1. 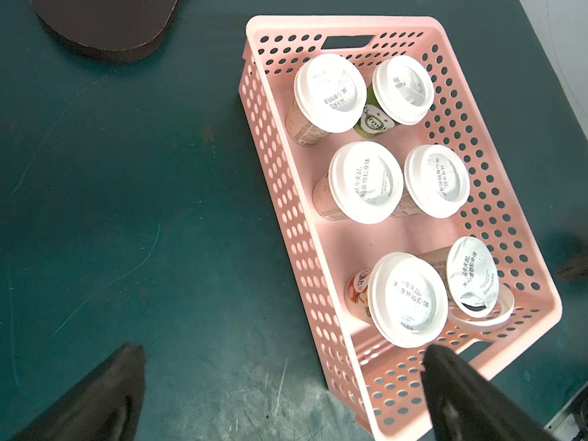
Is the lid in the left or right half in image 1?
right
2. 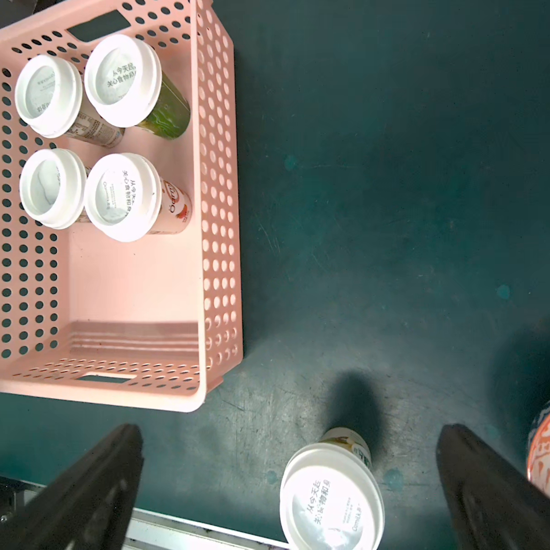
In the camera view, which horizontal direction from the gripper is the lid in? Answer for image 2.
left
